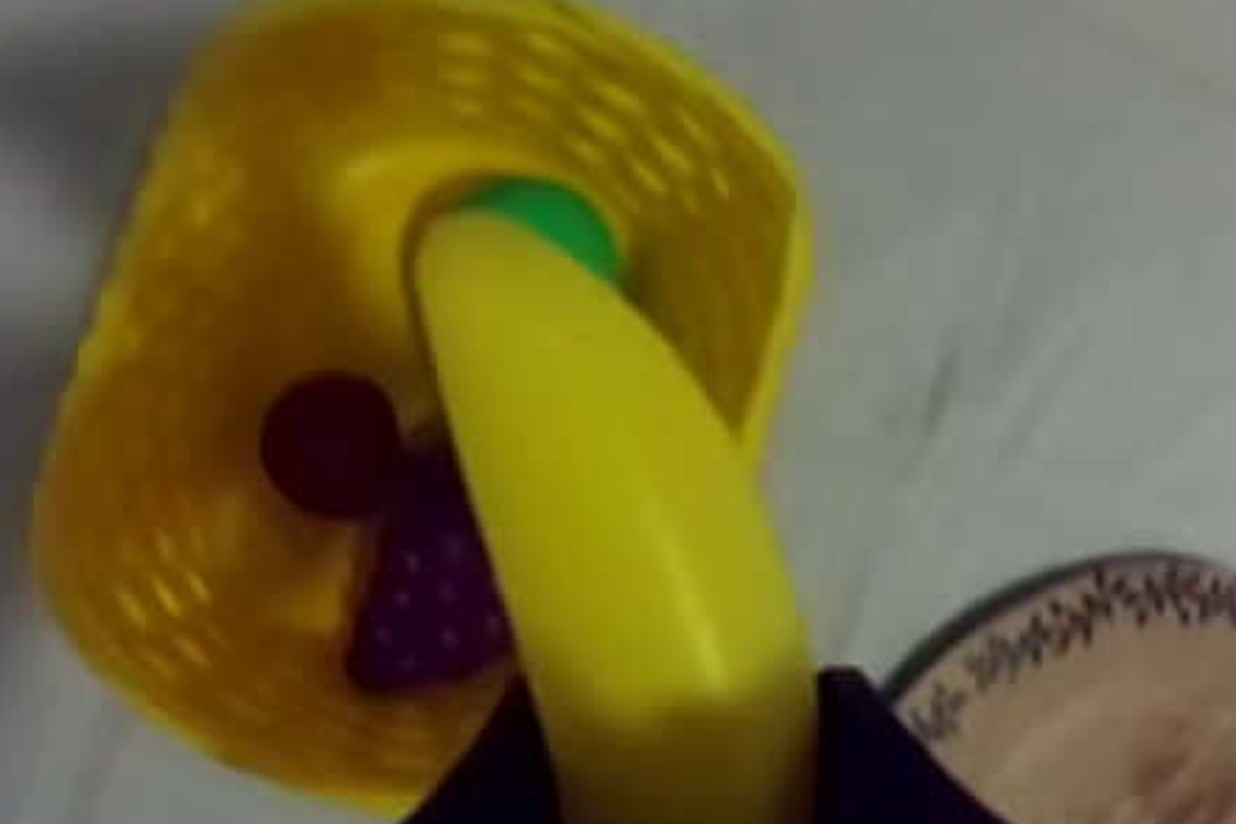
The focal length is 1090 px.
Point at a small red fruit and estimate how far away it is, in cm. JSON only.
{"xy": [323, 438], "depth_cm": 36.1}
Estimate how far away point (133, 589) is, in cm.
29.7
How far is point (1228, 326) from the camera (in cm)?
47.7
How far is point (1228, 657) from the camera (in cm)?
43.9
